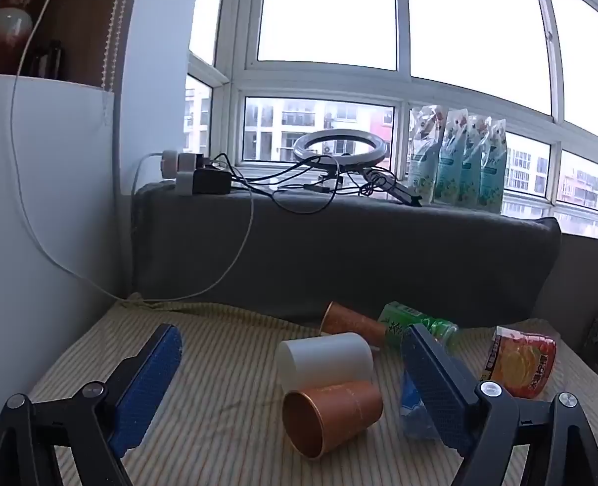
Query: Compare the white cup with the surface at x=438, y=70: which one is closer to the camera? Use a full sentence.
Result: Of the white cup and the surface at x=438, y=70, the shallower in depth is the white cup.
Query: does the camera sit more than 22 centimeters from the surface at x=100, y=155
(yes/no)
Result: yes
Query: Where in the image can you see a copper cup?
Result: x=331, y=413
Query: Locate the grey cushion and estimate the distance from the camera (cm).
Result: x=346, y=250, 49 centimeters
Query: Need the farther of the surface at x=263, y=479 and the surface at x=476, y=150 from the camera. Use a full sentence.
Result: Given the surface at x=263, y=479 and the surface at x=476, y=150, the farther one from the lens is the surface at x=476, y=150.
Query: Point to a striped cloth.
Result: x=208, y=473
